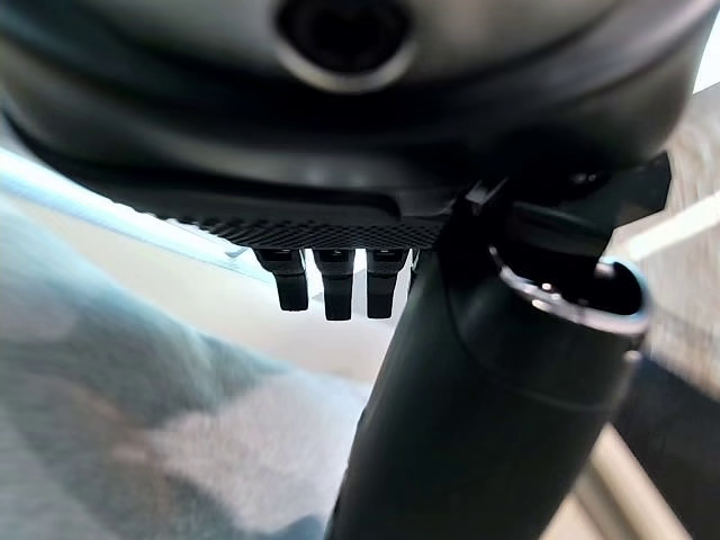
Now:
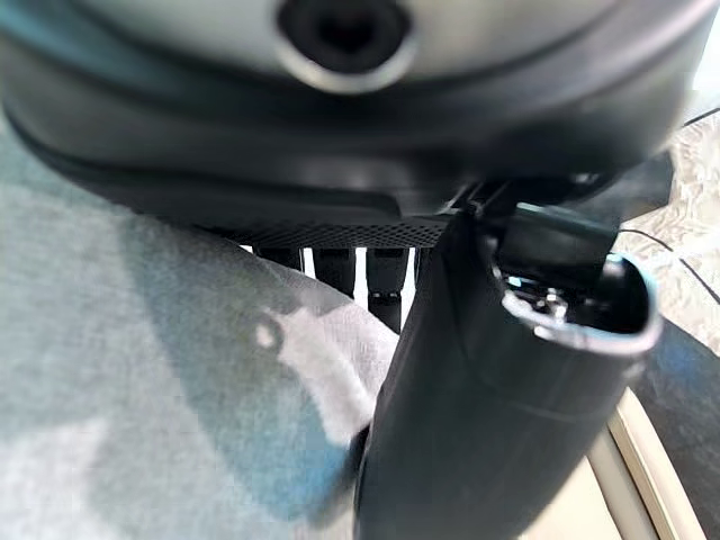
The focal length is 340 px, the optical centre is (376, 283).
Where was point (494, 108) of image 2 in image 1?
on the gripper
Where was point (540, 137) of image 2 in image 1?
on the gripper
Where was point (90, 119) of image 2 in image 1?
on the gripper
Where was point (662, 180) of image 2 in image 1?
on the gripper
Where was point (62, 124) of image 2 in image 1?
on the gripper
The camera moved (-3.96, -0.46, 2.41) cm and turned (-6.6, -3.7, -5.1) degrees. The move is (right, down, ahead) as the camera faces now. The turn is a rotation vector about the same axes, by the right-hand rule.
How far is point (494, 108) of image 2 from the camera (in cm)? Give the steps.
Same point in image 1: it moves with the camera, so can't triangulate
Estimated depth ≈ 4.8 cm
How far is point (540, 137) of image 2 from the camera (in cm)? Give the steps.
Same point in image 1: it moves with the camera, so can't triangulate
Estimated depth ≈ 5.1 cm
